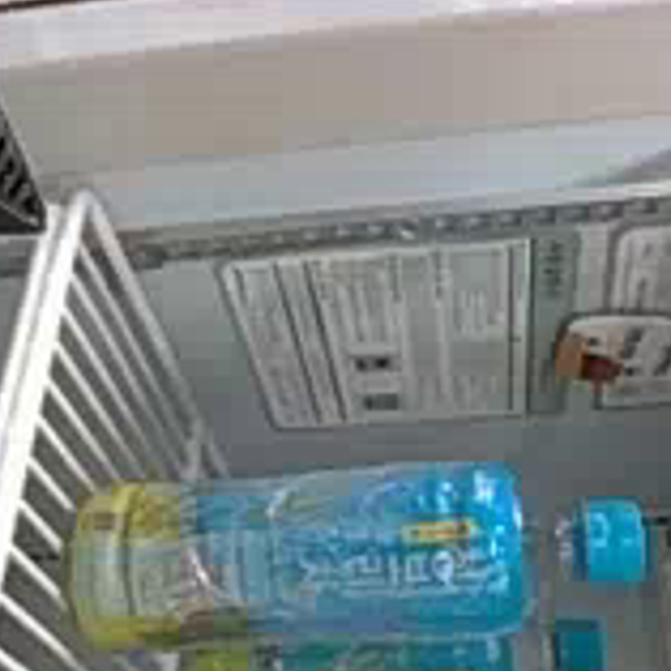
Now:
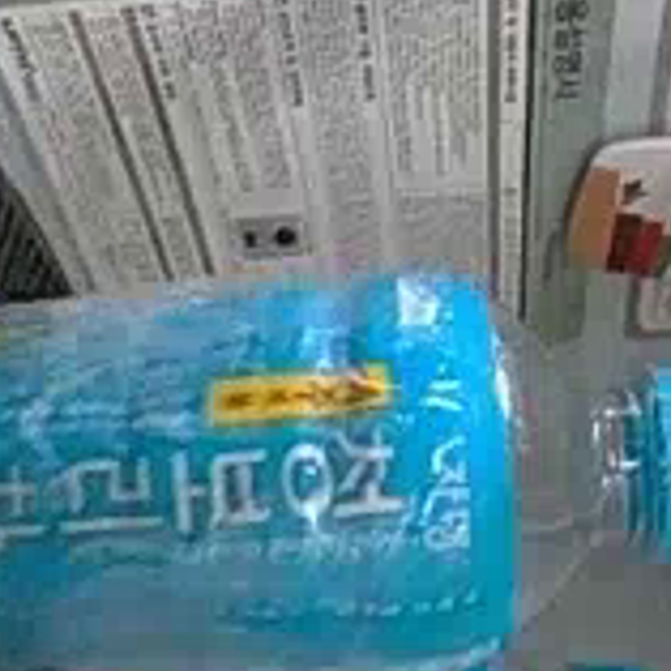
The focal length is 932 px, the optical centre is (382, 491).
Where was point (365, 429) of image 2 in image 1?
[466, 544]
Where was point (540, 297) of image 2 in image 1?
[539, 388]
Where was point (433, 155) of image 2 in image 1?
[474, 323]
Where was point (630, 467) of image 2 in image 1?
[572, 548]
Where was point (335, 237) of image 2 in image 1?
[413, 364]
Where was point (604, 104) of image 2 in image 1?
[575, 298]
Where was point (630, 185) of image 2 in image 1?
[590, 340]
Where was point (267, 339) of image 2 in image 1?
[423, 505]
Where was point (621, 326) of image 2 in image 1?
[591, 406]
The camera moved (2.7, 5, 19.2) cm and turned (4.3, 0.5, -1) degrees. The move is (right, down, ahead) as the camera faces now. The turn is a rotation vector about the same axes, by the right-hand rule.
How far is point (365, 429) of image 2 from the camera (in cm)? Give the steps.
Match in image 1: (466, 544)
Lens distortion: small
Without the rotation = (466, 544) rotated by (-4.3, -0.5, 1) degrees = (457, 616)
Parallax in y = 616 - 429 = 187 px
Pixels from centre = 616 - 491 = 125 px
Depth = (focal length * move down - pixels from centre * move ahead) / parallax = (932 * 5 - 125 * 19.2) / 187 = (4660 - 2400) / 187 = 2260 / 187 = 12.1 cm
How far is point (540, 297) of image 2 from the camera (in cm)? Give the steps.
Match in image 1: (539, 388)
Lens distortion: small
Without the rotation = (539, 388) rotated by (-4.3, -0.5, 1) degrees = (531, 461)
Parallax in y = 461 - 297 = 164 px
Pixels from centre = 461 - 491 = -30 px
Depth = (focal length * move down - pixels from centre * move ahead) / parallax = (932 * 5 - (-30) * 19.2) / 164 = (4660 - (-576)) / 164 = 5236 / 164 = 31.9 cm
